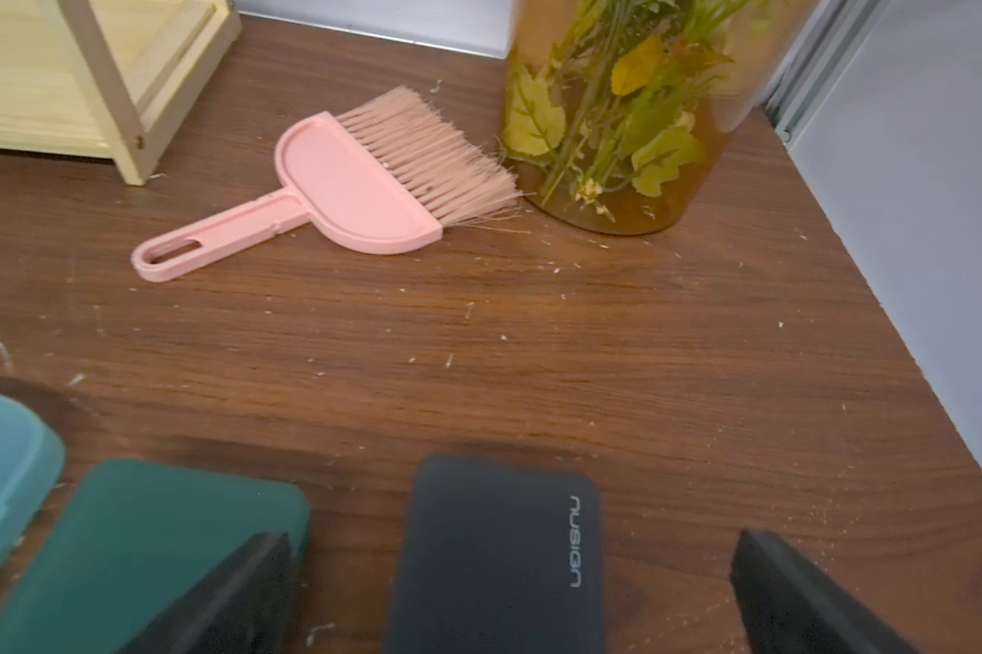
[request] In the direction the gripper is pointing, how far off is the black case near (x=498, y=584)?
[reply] 3.9 cm
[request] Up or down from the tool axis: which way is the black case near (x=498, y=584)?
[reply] Down
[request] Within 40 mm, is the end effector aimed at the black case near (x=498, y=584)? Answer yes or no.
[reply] No
